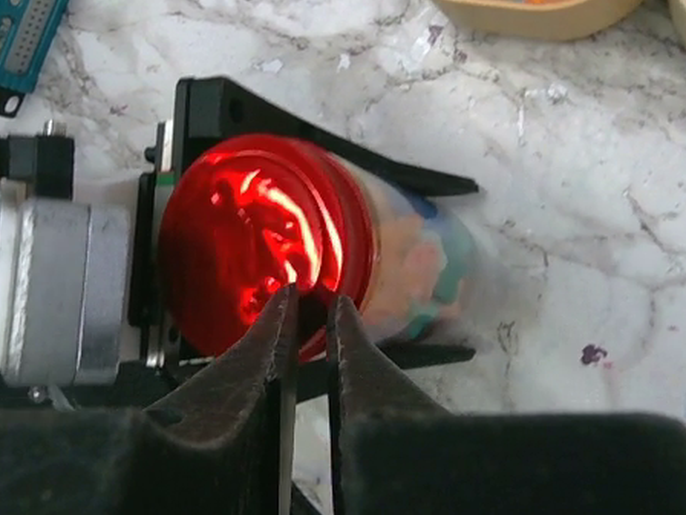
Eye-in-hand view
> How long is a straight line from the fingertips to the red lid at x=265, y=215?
3 cm.
